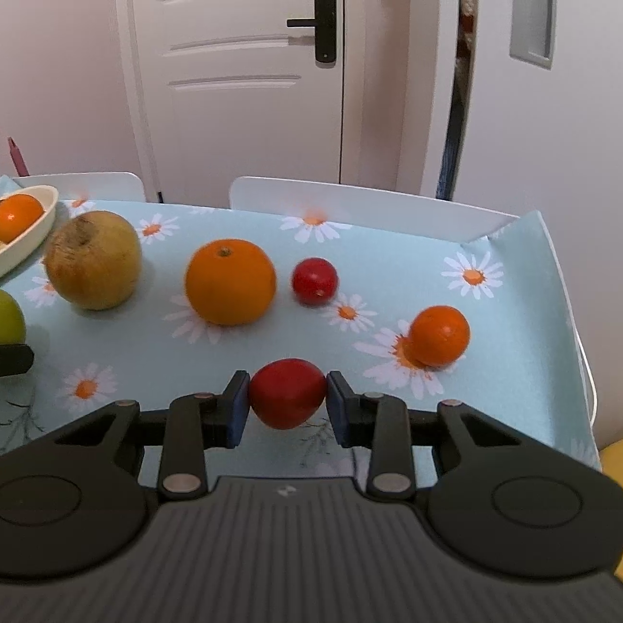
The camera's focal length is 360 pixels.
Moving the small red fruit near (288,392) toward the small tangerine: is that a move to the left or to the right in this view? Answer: right
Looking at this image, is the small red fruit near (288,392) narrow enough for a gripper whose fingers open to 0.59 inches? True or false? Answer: false
